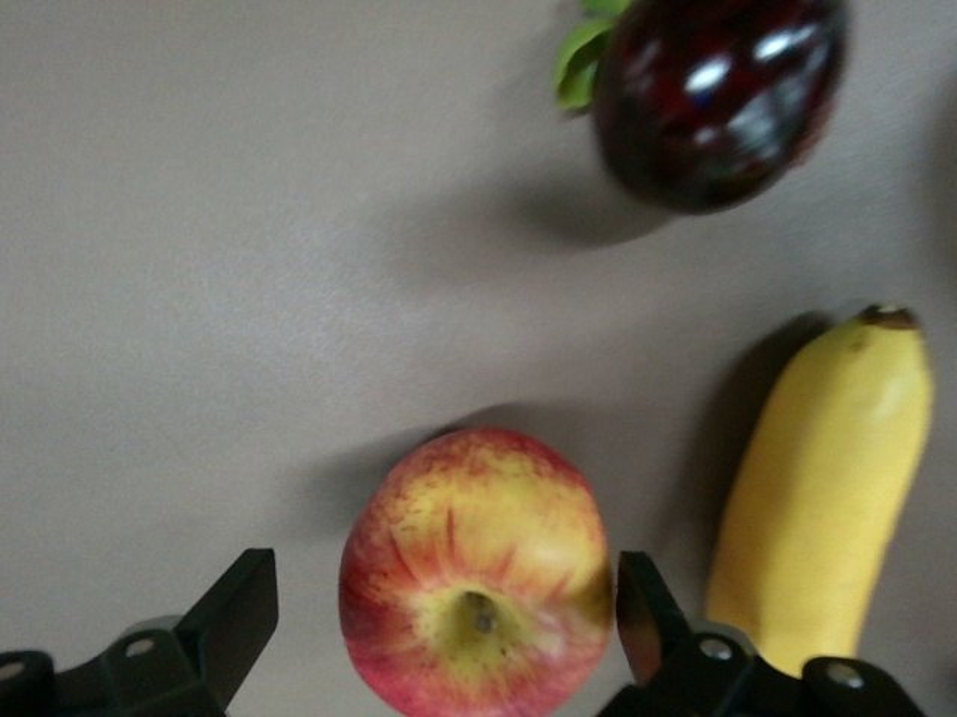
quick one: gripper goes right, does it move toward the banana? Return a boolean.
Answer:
true
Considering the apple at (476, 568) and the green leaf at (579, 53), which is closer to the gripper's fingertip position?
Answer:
apple
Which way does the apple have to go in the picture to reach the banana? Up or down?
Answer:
up
